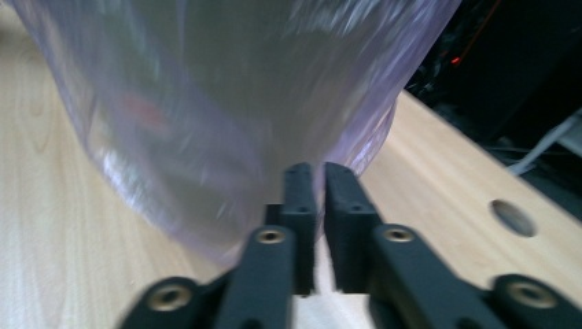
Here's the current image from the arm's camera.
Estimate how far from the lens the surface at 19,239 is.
0.18 m
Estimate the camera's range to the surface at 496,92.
1.55 m
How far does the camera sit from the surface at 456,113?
1.95 m
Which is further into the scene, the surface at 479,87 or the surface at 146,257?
the surface at 479,87
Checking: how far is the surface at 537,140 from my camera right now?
1.59 m
